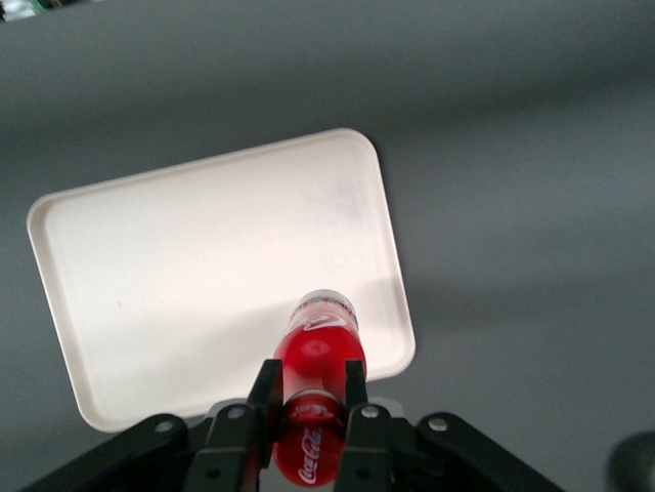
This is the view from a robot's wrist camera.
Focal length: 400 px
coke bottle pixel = [319, 354]
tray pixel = [184, 277]
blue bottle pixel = No blue bottle in view
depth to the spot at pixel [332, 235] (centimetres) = 42.3
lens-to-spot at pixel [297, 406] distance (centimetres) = 14.1
